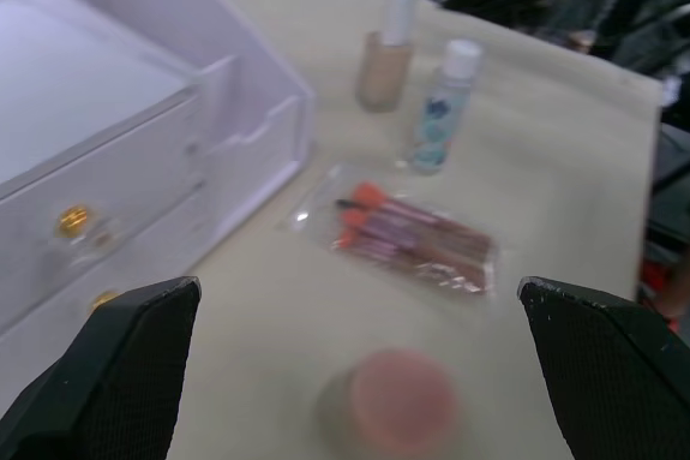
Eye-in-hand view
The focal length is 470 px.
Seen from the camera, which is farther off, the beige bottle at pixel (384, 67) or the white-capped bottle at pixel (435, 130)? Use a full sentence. As for the beige bottle at pixel (384, 67) and the white-capped bottle at pixel (435, 130), the farther away is the beige bottle.
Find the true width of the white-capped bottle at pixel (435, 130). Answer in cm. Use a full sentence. The white-capped bottle at pixel (435, 130) is roughly 2.9 centimeters across.
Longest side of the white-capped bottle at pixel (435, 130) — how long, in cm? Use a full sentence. The actual length of the white-capped bottle at pixel (435, 130) is close to 10.3 centimeters.
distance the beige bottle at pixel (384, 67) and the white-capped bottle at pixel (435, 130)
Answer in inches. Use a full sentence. In the real scene, the beige bottle at pixel (384, 67) and the white-capped bottle at pixel (435, 130) are separated by 3.8 inches, point to point.
